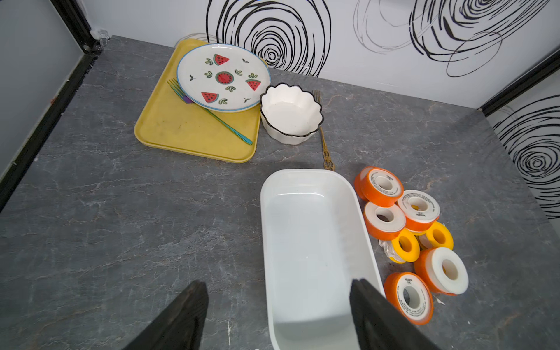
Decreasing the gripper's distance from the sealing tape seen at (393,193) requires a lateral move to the right.
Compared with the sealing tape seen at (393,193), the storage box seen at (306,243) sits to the left in the photo.
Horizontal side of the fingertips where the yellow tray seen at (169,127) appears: left
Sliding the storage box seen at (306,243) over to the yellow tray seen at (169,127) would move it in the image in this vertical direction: up.
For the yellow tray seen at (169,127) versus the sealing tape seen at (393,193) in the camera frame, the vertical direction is up.
